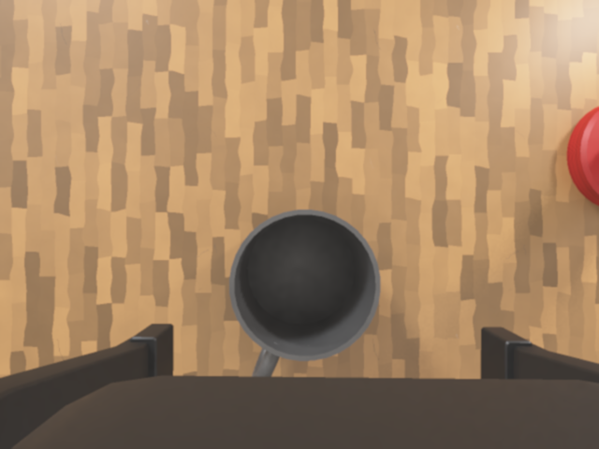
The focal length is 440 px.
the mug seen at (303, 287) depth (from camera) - 34.8 cm
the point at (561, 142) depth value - 35.8 cm
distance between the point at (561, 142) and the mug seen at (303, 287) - 24.1 cm
